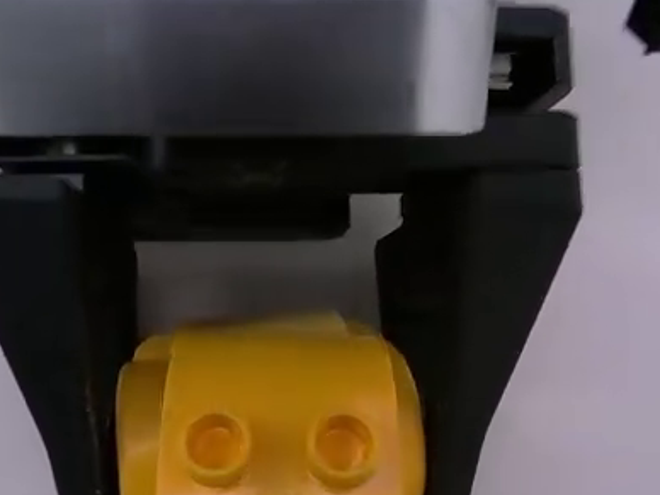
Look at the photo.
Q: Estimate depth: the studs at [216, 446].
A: about 0.088 m
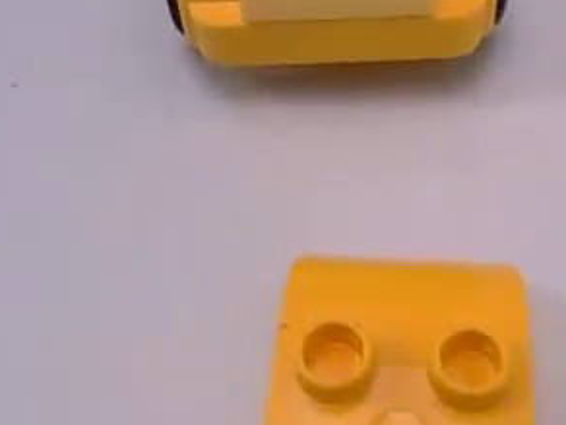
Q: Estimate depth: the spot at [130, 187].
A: about 0.139 m
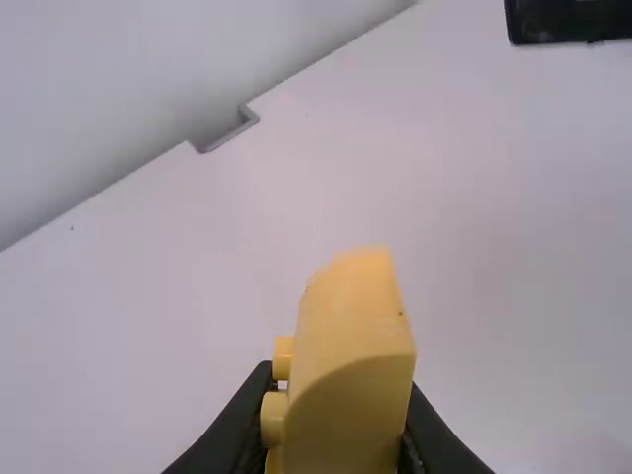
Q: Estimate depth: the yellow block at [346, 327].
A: about 0.065 m
